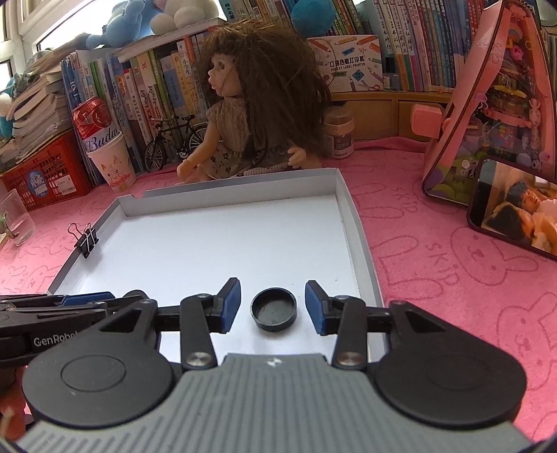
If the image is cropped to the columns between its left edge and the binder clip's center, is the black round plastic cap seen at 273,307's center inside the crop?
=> No.
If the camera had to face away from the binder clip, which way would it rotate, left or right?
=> Right.
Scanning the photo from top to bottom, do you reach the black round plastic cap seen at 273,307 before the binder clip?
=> No.
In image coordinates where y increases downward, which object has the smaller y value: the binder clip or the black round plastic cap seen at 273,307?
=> The binder clip.
